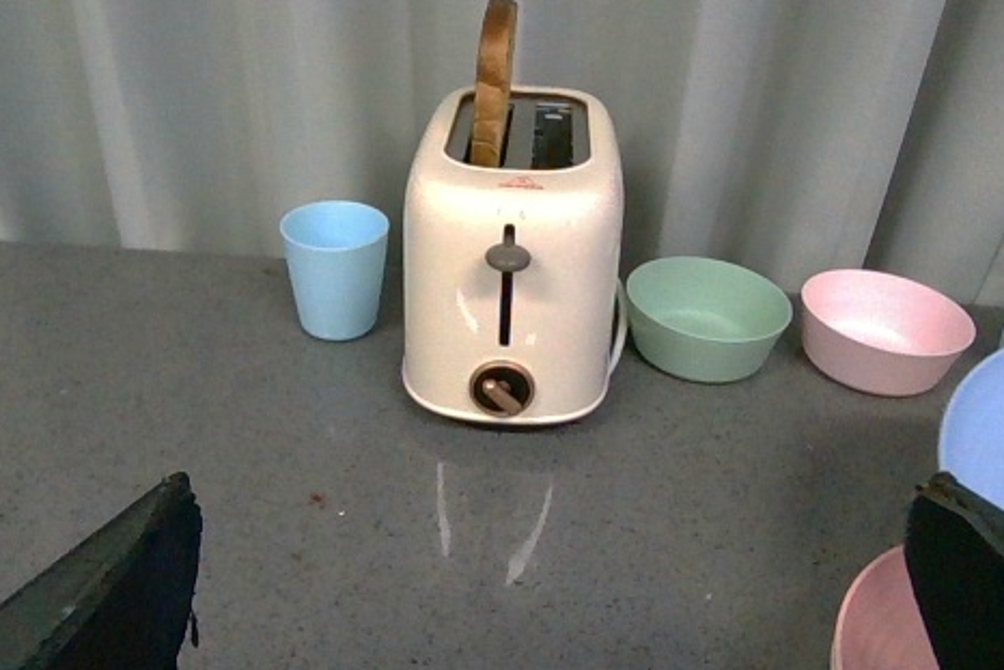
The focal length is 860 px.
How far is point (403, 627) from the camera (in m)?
0.429
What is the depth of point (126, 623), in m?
0.080
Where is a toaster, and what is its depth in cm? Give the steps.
Position in the image: (513, 313)
Edge pixels: (403, 254), (616, 257)
Apparent span = √((616 - 403)² + (257 - 254)²) = 213 px
Real span ≈ 12.5 cm
Depth = focal length × real span / apparent span = 860 × 12.5 / 213 = 50.5 cm
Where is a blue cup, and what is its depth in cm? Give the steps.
Position in the image: (347, 291)
Edge pixels: (335, 201), (335, 339)
Apparent span = 339 - 201 = 138 px
Real span ≈ 10.9 cm
Depth = focal length × real span / apparent span = 860 × 10.9 / 138 = 67.9 cm
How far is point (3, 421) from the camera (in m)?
0.562
